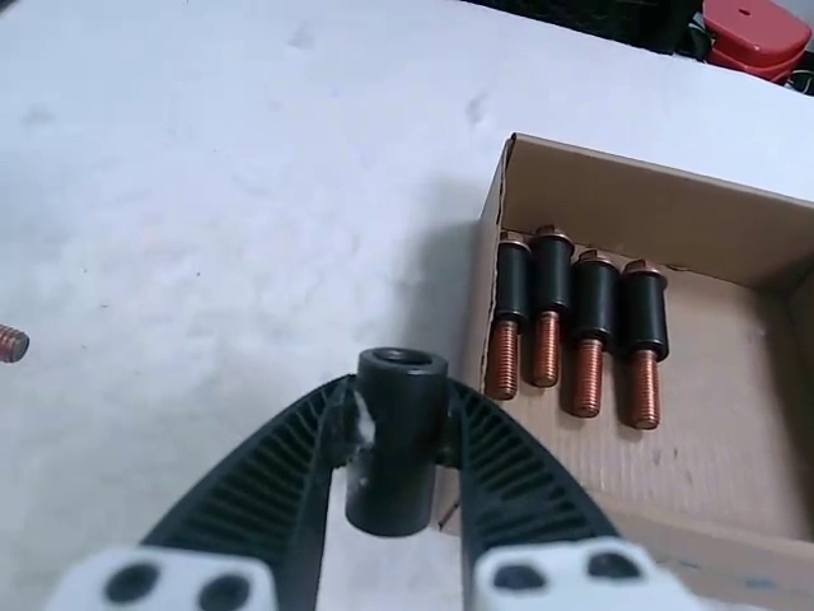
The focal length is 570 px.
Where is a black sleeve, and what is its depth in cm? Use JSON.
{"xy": [394, 439], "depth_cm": 12.2}
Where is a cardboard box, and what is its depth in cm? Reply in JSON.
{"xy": [712, 229], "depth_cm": 25.1}
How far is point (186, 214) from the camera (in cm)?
24.9
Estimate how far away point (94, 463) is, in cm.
18.2
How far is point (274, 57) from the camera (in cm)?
32.9
